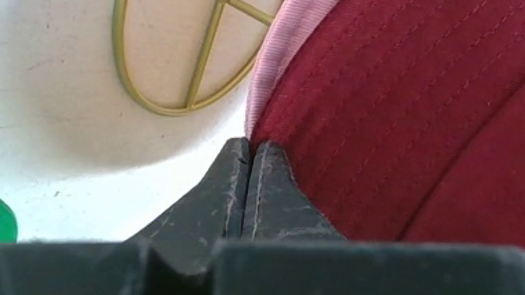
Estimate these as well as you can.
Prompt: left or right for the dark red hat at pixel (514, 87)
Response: Right

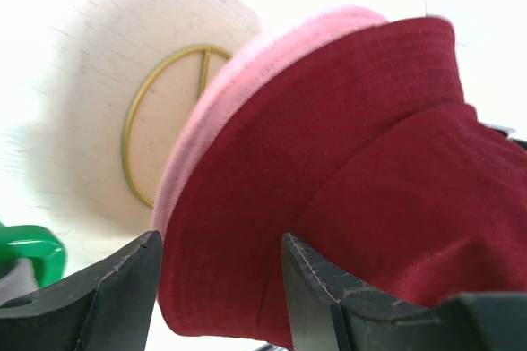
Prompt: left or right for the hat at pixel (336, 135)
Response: Right

